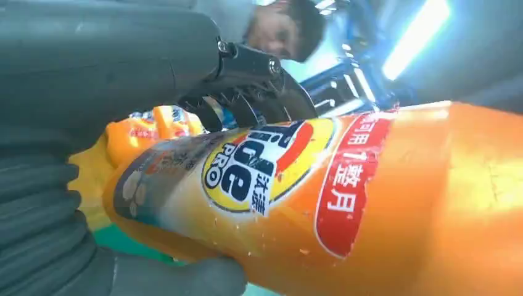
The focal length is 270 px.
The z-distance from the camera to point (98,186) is 38 cm.
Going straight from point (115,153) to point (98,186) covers 5 cm.
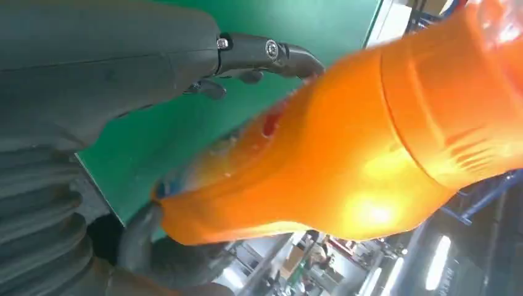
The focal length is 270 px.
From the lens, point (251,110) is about 45 cm away.
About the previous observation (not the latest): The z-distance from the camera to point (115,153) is 40 cm.
